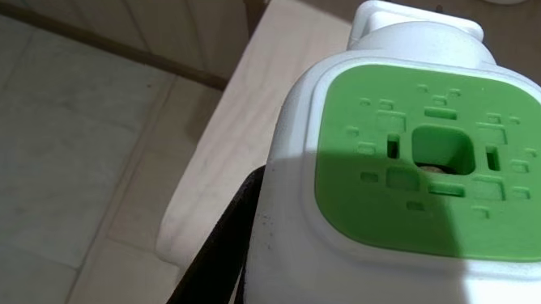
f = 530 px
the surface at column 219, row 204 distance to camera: 0.341 m
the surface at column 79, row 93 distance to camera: 1.161 m
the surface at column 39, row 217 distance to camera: 1.098 m
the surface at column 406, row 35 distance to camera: 0.107 m
